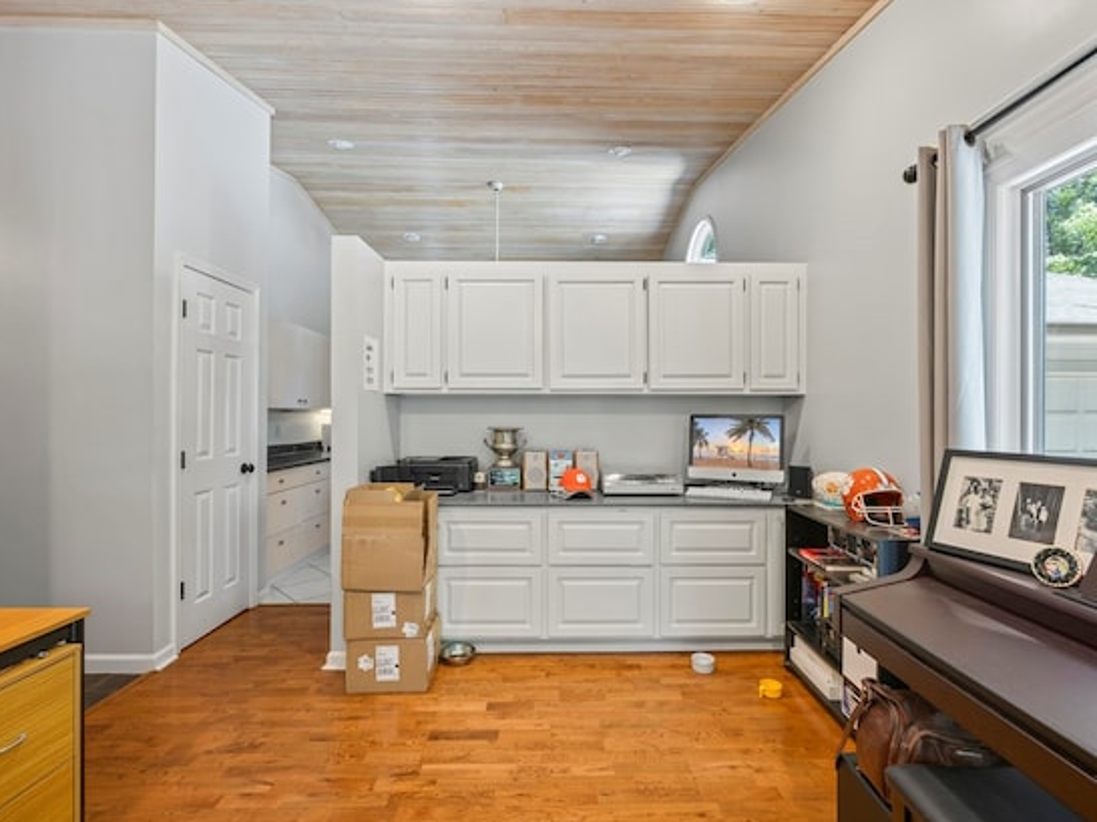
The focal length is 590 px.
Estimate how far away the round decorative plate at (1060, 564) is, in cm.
133.4
